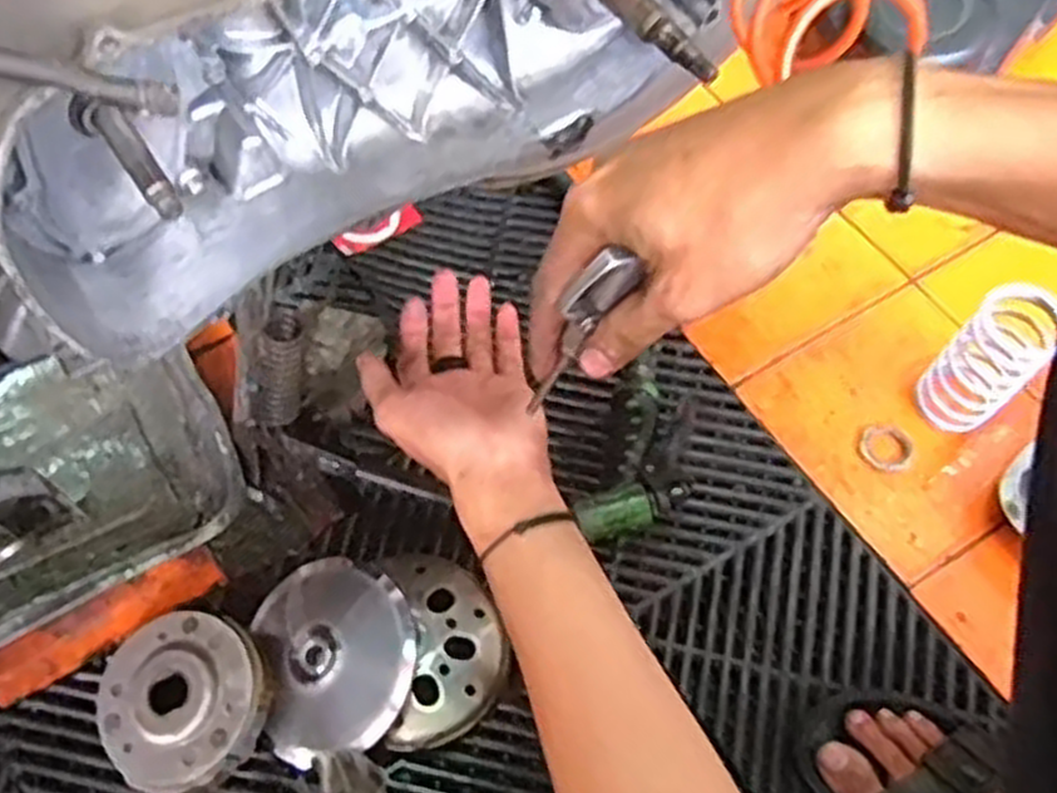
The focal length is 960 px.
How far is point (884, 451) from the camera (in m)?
0.745
